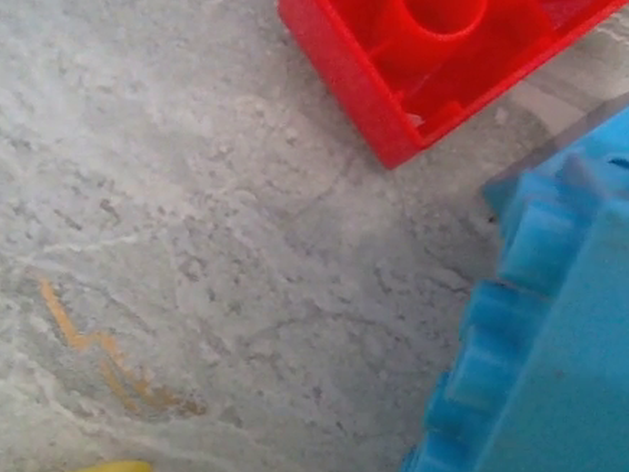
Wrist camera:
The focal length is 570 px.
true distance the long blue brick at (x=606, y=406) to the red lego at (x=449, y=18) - 5.7 cm
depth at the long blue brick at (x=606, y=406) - 5.3 cm
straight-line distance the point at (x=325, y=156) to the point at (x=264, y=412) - 4.5 cm
